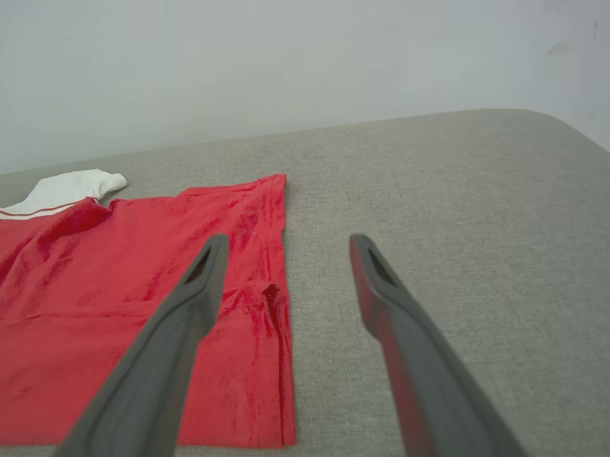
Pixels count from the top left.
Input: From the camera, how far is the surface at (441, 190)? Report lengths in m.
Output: 0.310 m or so.
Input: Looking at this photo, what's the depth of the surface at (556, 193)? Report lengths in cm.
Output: Depth: 29.7 cm.
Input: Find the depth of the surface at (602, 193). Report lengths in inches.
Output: Looks like 11.7 in.
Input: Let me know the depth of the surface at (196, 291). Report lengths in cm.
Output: Somewhere near 8.0 cm.
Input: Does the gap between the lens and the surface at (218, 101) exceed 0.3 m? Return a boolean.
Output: True
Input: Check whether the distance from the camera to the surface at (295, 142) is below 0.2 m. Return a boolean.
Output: False
